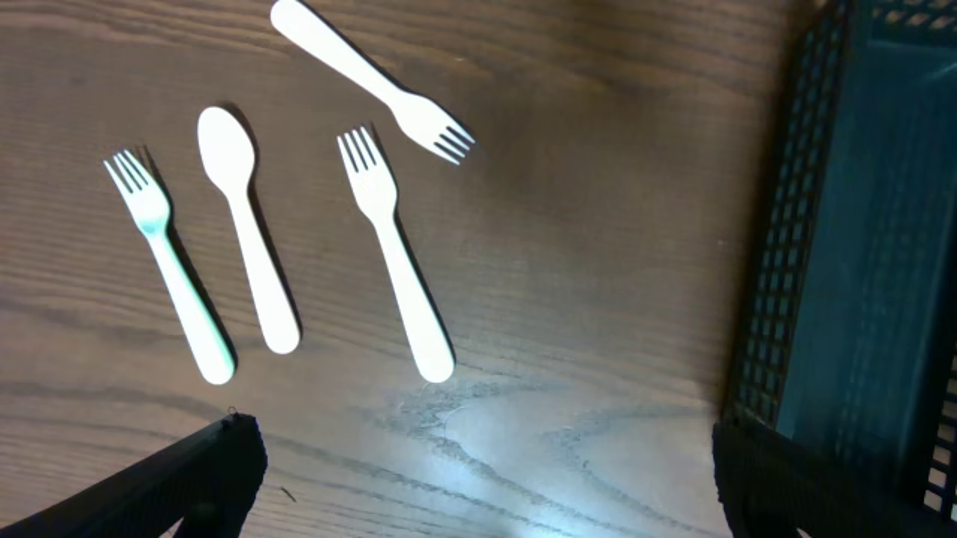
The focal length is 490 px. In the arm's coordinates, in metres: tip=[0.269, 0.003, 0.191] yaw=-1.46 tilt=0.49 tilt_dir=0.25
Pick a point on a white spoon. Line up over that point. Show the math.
White spoon: pixel (228, 151)
Going straight down, the gripper lands at: (504, 334)
Error right in the picture ≈ -0.178 m
Error up in the picture ≈ 0.114 m
Picture right, in the arm's axes = (cos(yaw), sin(yaw)) = (cos(-1.46), sin(-1.46)) = (0.111, -0.994)
Picture up, in the arm's axes = (-sin(yaw), cos(yaw)) = (0.994, 0.111)
Move = error right * picture right + error up * picture up = -0.178 * (0.111, -0.994) + 0.114 * (0.994, 0.111) = (0.094, 0.190) m
Target = tip + move = (0.269, 0.003) + (0.094, 0.190) = (0.363, 0.193) m
Distance to move = sqrt(0.094^2 + 0.190^2) = 0.212 m
Already lined up (within 0.02 m)? 0.212 >= 0.02, so no
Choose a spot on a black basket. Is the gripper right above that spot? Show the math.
Black basket: pixel (842, 374)
Going straight down, the gripper lands at: (504, 334)
Error right in the picture ≈ 0.196 m
Error up in the picture ≈ -0.019 m
Picture right, in the arm's axes = (cos(yaw), sin(yaw)) = (cos(-1.46), sin(-1.46)) = (0.111, -0.994)
Picture up, in the arm's axes = (-sin(yaw), cos(yaw)) = (0.994, 0.111)
Move = error right * picture right + error up * picture up = 0.196 * (0.111, -0.994) + (-0.019) * (0.994, 0.111) = (0.003, -0.197) m
Target = tip + move = (0.269, 0.003) + (0.003, -0.197) = (0.272, -0.194) m
Distance to move = sqrt(0.003^2 + (-0.197)^2) = 0.197 m
Lined up (within 0.02 m)? 0.197 >= 0.02, so no
